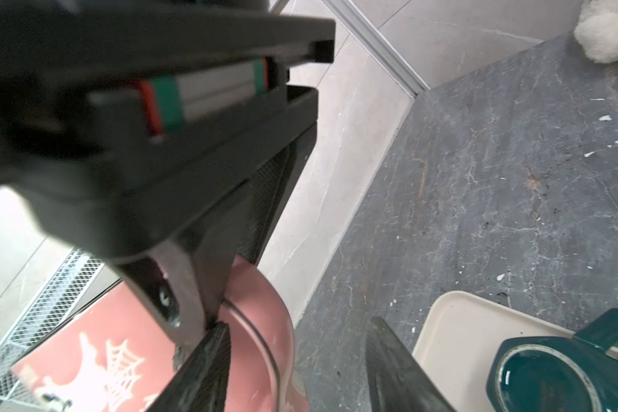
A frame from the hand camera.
[request] how far sideways is the green mug from the tool tip
Use a full sentence.
[reply] Compared with the fingertips, the green mug sits off to the side by 0.141 meters right.
[request] To point my fingers straight at the green mug, up or down in my image? Use a full sentence.
[reply] In my own camera frame, to point at the green mug I have to go down.
[request] So how far away from us is the green mug in this picture? Use a full sentence.
[reply] Seen from the camera, the green mug lies at a depth of 0.145 meters.
